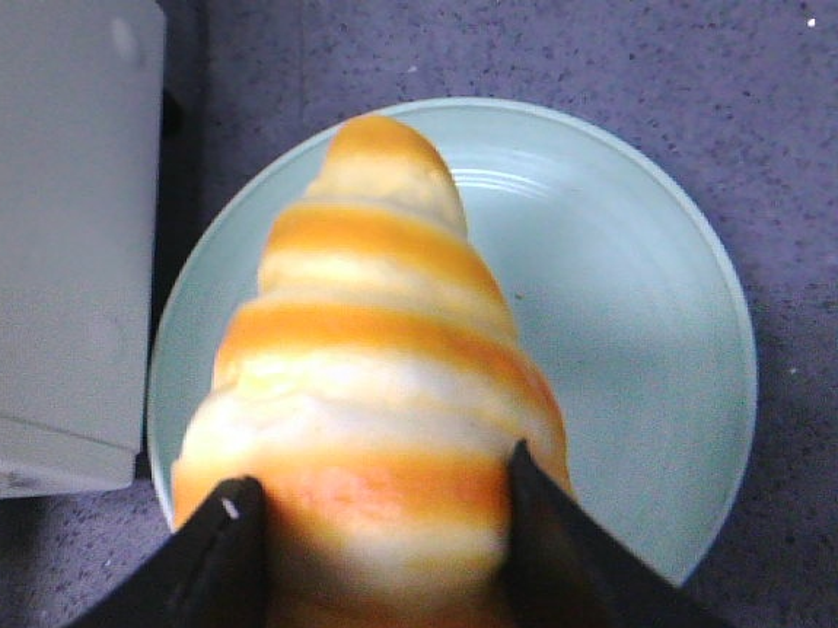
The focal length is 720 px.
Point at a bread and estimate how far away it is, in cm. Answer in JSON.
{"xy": [378, 392], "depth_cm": 9.9}
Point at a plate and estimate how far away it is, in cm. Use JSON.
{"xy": [617, 277], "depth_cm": 24.1}
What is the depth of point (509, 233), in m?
0.260
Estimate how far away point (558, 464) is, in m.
0.122
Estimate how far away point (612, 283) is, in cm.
24.2
